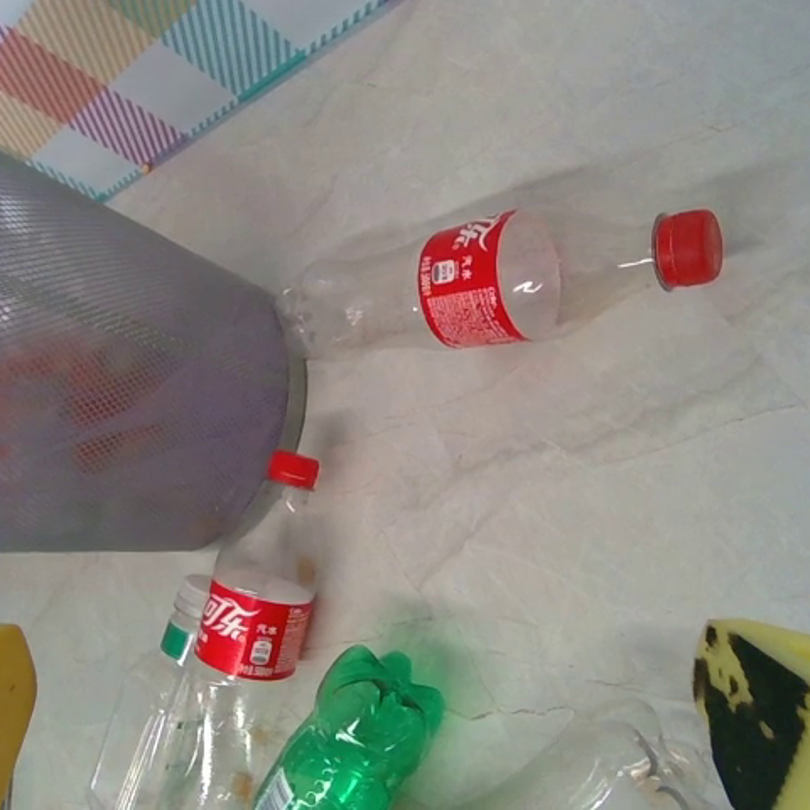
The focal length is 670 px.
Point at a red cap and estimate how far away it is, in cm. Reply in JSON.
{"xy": [687, 243], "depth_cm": 25.9}
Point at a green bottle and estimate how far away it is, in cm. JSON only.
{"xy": [361, 743], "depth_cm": 30.6}
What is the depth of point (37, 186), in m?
0.343
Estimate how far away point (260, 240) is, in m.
0.534
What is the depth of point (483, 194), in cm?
38.9
